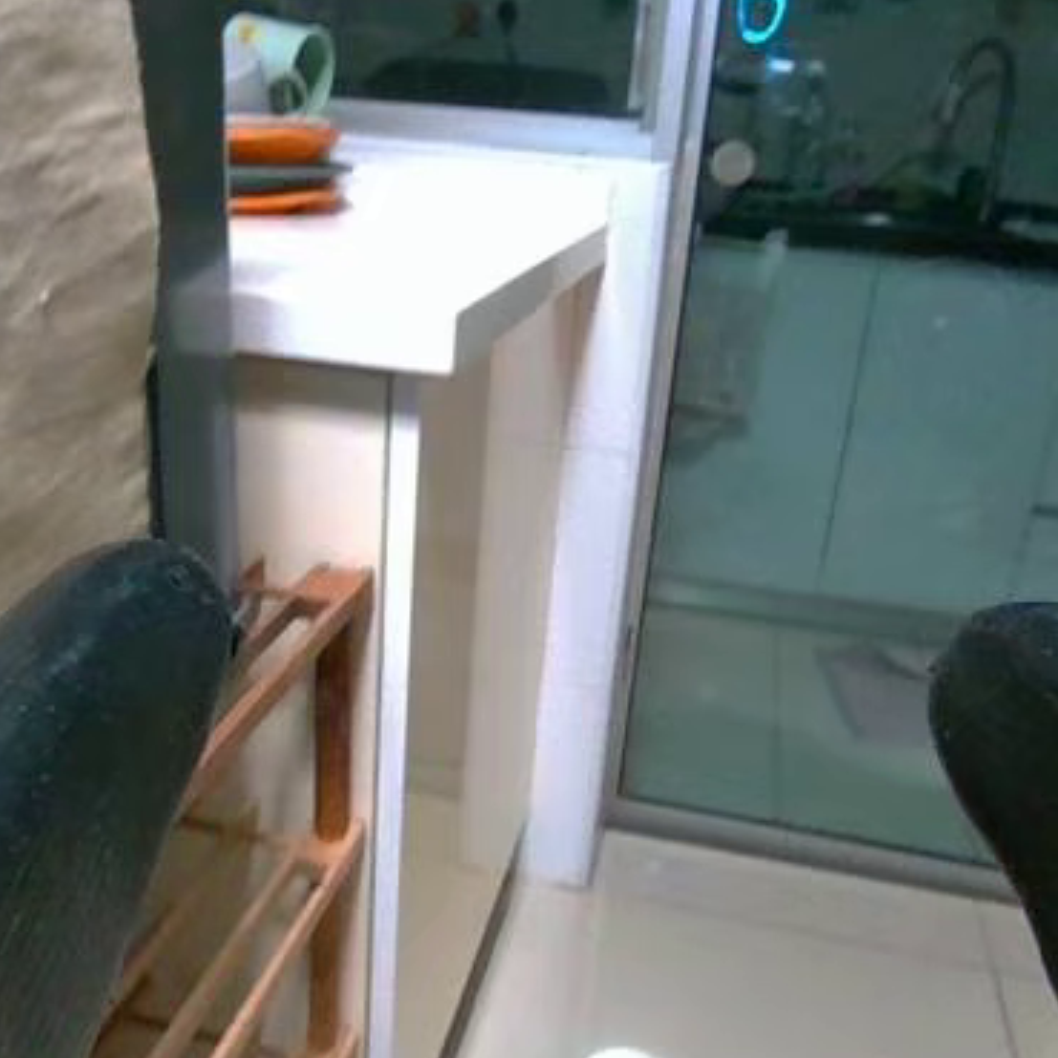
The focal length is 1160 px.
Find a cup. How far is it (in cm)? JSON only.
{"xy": [296, 53], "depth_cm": 89.3}
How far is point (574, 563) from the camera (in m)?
1.134
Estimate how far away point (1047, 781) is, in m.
0.084
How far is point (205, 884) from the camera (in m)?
0.599
